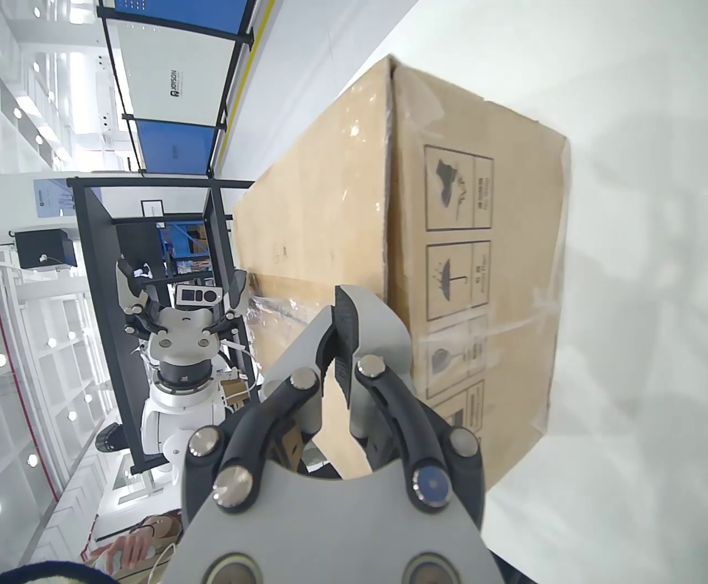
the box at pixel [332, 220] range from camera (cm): 14.1
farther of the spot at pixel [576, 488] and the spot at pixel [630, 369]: spot at pixel [576, 488]
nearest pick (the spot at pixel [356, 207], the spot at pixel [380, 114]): spot at pixel [380, 114]
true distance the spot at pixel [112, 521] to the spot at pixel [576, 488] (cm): 545.7
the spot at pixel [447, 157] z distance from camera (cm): 11.1
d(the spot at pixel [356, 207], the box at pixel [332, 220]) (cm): 2.3
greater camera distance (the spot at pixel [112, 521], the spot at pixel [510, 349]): spot at pixel [112, 521]
